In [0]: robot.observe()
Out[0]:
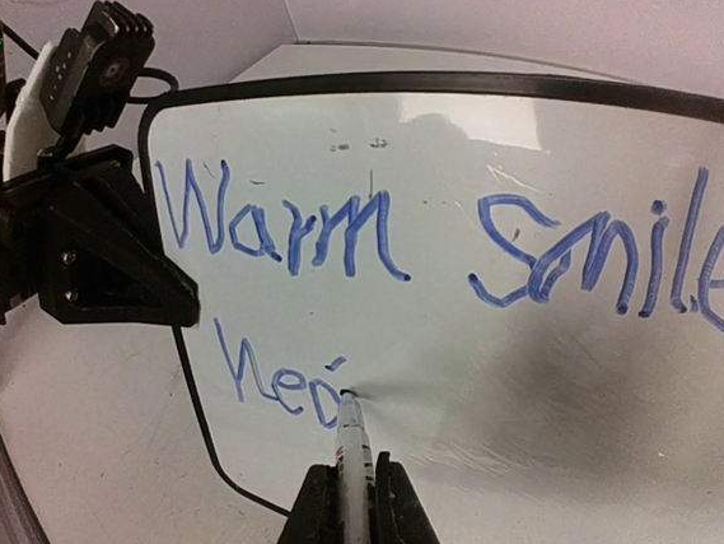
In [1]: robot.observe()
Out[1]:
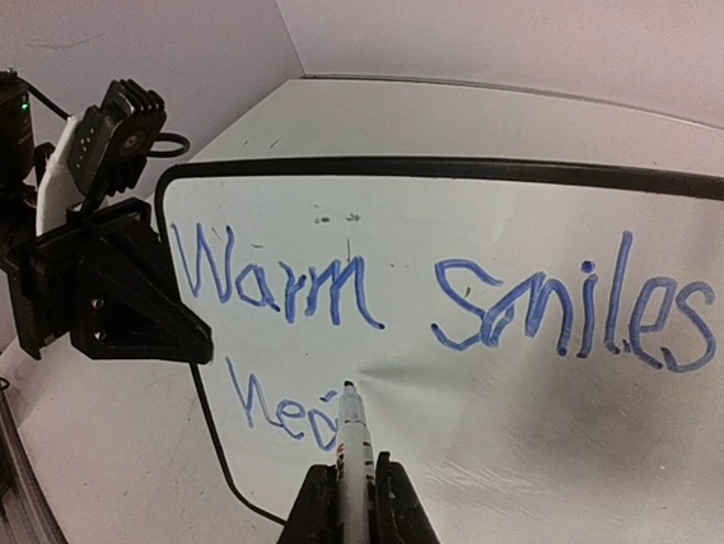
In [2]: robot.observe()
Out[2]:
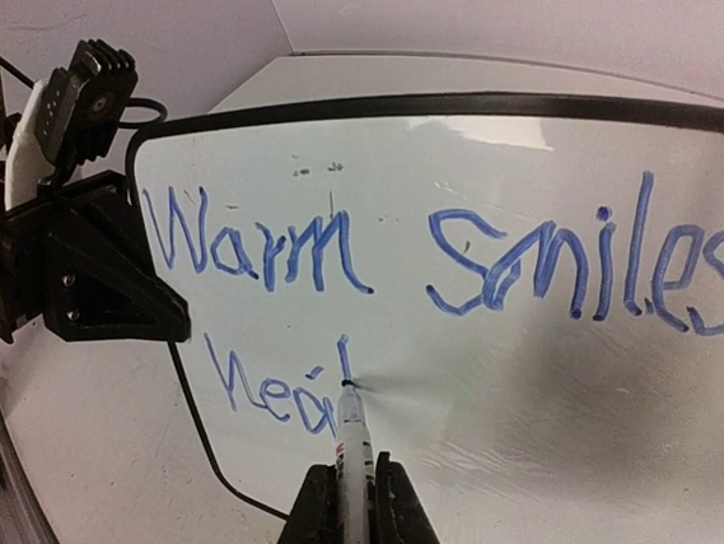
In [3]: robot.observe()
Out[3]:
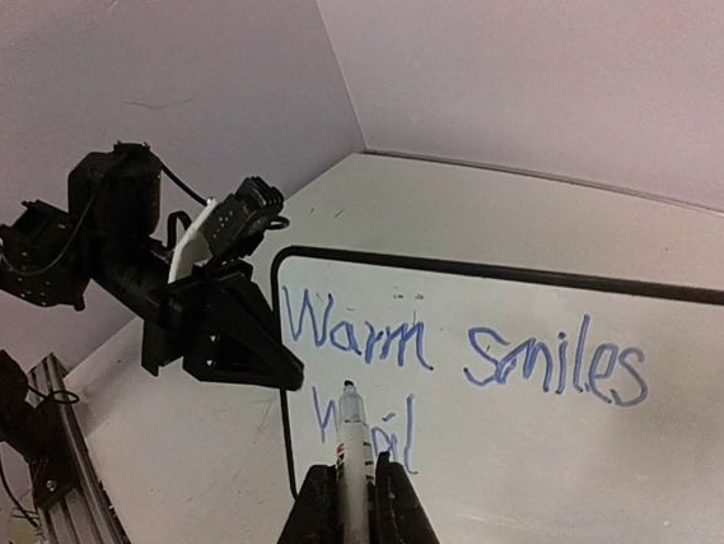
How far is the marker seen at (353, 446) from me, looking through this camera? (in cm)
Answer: About 11.0 cm
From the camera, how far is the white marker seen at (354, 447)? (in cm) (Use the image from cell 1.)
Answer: About 10.3 cm
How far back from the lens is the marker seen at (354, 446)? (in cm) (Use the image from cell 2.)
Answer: About 10.2 cm
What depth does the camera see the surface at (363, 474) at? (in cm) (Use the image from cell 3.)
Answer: About 9.4 cm
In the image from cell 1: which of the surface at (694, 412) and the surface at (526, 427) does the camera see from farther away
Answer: The surface at (526, 427)
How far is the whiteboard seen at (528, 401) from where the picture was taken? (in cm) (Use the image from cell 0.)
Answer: About 12.2 cm
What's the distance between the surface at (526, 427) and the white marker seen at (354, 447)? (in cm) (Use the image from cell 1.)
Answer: About 6.8 cm
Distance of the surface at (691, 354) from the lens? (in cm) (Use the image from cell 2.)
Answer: About 9.4 cm
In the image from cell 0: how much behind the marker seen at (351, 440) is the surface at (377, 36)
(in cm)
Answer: About 54.3 cm
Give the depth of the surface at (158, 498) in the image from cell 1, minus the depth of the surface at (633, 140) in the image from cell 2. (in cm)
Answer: 20.6 cm
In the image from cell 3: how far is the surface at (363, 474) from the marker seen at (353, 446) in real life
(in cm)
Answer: About 1.7 cm
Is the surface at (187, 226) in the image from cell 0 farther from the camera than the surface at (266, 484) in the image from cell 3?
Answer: No
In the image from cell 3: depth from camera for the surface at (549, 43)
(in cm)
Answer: About 51.5 cm
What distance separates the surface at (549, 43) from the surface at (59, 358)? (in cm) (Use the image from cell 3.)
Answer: About 89.8 cm
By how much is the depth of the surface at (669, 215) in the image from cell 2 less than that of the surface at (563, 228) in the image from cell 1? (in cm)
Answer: 2.4 cm
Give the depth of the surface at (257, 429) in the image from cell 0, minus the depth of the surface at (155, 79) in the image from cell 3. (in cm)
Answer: -41.4 cm
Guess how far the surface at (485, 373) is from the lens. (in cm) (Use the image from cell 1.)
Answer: About 13.7 cm
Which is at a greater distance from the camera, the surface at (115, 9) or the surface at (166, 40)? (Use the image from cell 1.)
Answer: The surface at (166, 40)
